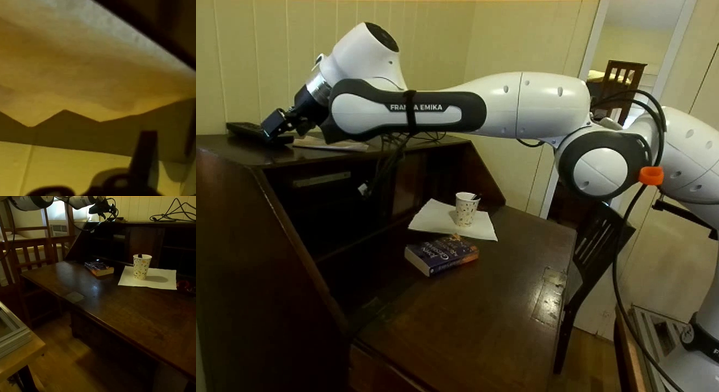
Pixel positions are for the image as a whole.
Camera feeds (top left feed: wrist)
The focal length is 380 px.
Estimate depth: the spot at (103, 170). It's 30.5 centimeters away.
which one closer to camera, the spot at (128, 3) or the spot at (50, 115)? The spot at (128, 3) is nearer.
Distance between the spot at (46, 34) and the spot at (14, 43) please Looks like 1.7 centimeters.
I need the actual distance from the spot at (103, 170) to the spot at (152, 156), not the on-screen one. About 17.2 centimeters.
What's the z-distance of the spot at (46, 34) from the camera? It's roughly 13.9 centimeters from the lens.
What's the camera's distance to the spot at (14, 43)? Around 15.1 centimeters.
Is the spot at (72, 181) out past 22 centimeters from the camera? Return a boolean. true
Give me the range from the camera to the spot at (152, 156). I'd say 13.7 centimeters.
